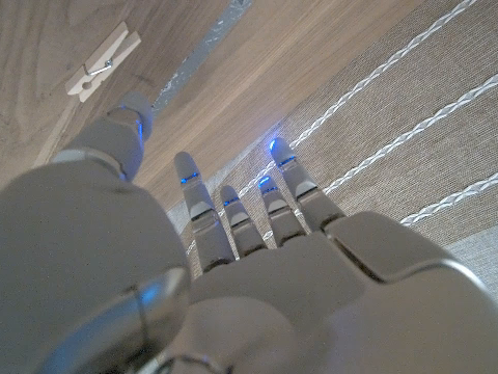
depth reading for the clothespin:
0.180 m
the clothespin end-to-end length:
0.064 m
